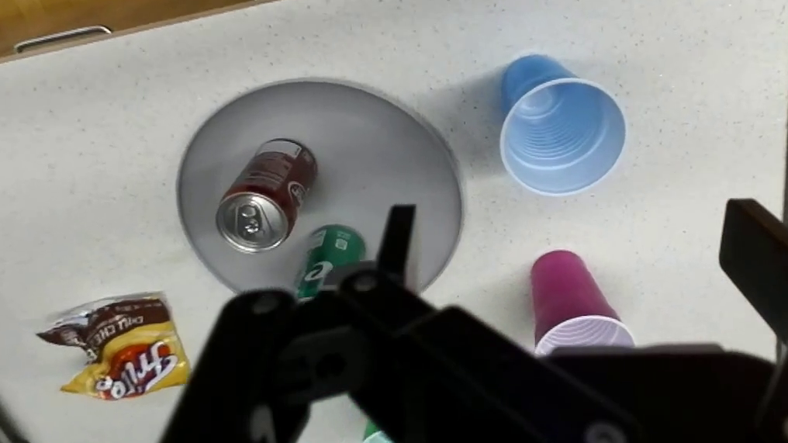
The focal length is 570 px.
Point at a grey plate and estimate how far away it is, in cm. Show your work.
Location: (374, 128)
Edge pixels: (177, 187), (459, 184)
Apparent size = √((459 − 177)² + (187 − 184)²) = 282 px
Actual size ≈ 25.7 cm
Distance = focal length × actual size ÷ apparent size = 570 × 25.7 ÷ 282 = 51.9 cm
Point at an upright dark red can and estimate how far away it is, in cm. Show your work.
Location: (268, 189)
Edge pixels: (236, 178), (298, 212)
Apparent size = √((298 − 236)² + (212 − 178)²) = 71 px
Actual size ≈ 5.4 cm
Distance = focal length × actual size ÷ apparent size = 570 × 5.4 ÷ 71 = 43.4 cm
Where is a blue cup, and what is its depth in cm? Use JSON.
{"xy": [565, 132], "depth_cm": 47.5}
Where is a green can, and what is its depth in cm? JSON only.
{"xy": [332, 253], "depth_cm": 51.2}
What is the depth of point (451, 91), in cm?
50.2
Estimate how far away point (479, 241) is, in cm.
57.7
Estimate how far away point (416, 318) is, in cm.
9.9
